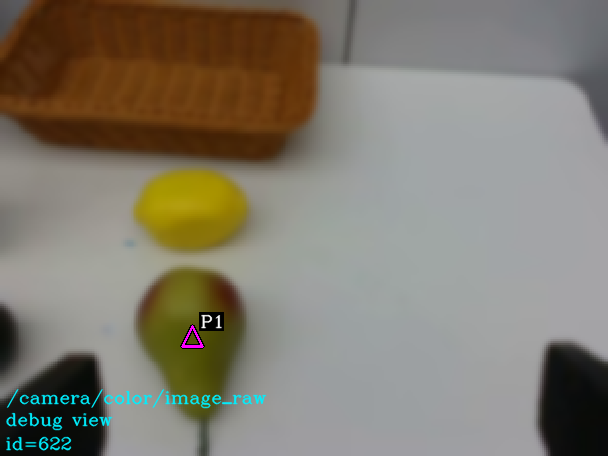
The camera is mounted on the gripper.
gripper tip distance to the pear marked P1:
10 in
